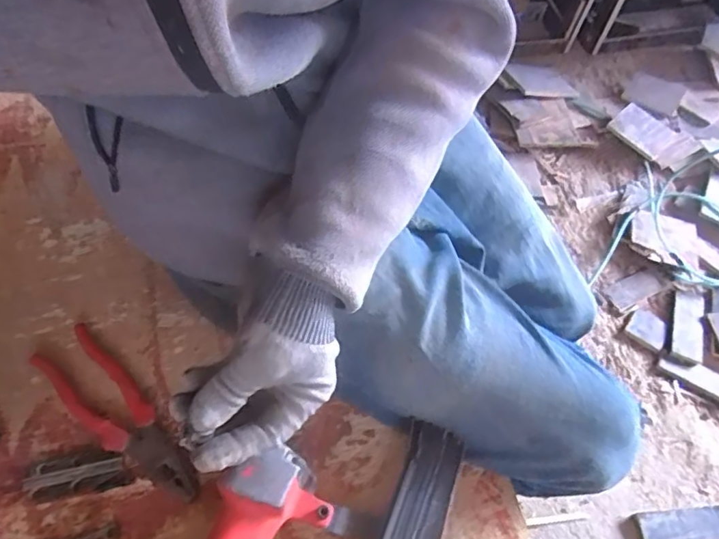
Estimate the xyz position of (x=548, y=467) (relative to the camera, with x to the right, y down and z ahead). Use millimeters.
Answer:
(149, 157, 442)

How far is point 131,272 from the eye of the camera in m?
0.542

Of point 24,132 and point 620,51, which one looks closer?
point 24,132

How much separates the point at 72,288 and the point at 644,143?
4.824 feet

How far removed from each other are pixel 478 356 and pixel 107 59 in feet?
1.068

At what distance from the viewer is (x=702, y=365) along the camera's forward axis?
123.0 centimetres

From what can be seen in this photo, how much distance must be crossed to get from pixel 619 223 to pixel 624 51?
69.3cm

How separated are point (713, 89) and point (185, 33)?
186.7 centimetres

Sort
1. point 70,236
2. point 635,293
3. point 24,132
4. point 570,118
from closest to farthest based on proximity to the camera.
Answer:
point 70,236 < point 24,132 < point 635,293 < point 570,118

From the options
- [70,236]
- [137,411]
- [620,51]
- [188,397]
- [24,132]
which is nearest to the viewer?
[188,397]

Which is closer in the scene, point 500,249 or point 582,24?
point 500,249

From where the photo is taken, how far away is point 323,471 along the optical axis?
0.457 metres

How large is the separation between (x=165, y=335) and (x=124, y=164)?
197 mm

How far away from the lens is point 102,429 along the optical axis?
1.465ft

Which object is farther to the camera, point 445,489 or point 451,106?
point 445,489

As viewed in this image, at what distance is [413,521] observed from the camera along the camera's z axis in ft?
1.362

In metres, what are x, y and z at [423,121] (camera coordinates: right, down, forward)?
(0.042, -0.097, 0.361)

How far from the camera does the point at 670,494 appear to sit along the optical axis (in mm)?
1083

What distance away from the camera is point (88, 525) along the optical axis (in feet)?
1.370

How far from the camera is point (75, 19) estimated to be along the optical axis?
216mm

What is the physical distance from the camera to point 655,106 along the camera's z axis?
63.66 inches

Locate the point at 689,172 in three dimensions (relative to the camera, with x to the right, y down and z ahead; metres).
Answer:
(0.880, -0.260, 1.499)
